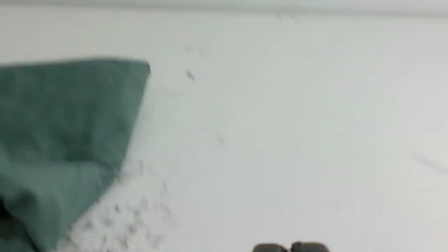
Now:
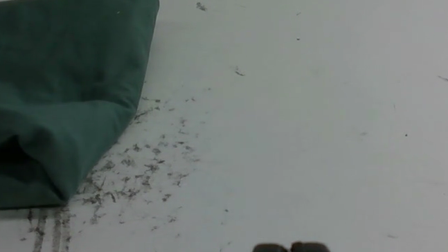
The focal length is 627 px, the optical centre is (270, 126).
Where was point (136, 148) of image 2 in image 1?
[117, 209]
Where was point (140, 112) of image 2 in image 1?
[123, 174]
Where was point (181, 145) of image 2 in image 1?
[160, 209]
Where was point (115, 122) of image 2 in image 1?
[99, 184]
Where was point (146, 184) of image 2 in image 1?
[124, 245]
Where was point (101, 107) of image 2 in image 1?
[86, 168]
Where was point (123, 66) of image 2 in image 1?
[110, 130]
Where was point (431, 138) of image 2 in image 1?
[400, 212]
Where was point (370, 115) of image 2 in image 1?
[344, 188]
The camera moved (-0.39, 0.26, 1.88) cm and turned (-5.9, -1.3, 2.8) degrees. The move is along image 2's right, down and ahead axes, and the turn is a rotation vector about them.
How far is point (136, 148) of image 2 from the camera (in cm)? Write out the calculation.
In image 1: (117, 209)
Lens distortion: small
Corrected for the turn = (117, 209) rotated by (5.9, 1.3, -2.8) degrees = (136, 151)
Disparity in y = 151 - 148 = 3 px, too small to triangulate
Estimated depth ≈ 39.1 cm
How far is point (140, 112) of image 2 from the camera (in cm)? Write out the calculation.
In image 1: (123, 174)
Lens distortion: small
Corrected for the turn = (123, 174) rotated by (5.9, 1.3, -2.8) degrees = (139, 116)
Disparity in y = 116 - 112 = 4 px, too small to triangulate
Estimated depth ≈ 42.7 cm
